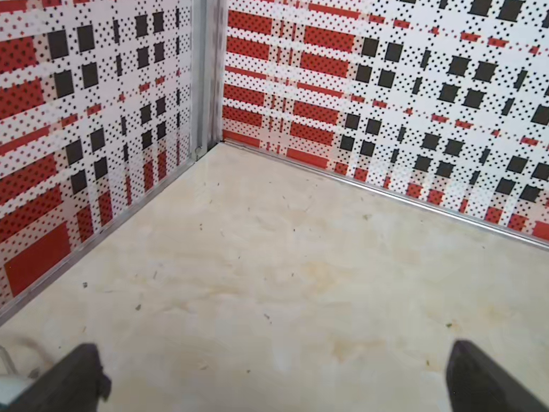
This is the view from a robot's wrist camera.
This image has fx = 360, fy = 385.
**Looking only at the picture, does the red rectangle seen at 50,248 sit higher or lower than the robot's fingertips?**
In the picture, the red rectangle seen at 50,248 appears higher than the robot's fingertips.

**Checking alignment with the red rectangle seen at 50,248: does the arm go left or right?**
Left.

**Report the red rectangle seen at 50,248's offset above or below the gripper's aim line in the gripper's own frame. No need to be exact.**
You'd move 15 cm down.

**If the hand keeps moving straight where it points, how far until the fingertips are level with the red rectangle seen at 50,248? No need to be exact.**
Around 22 cm forward.

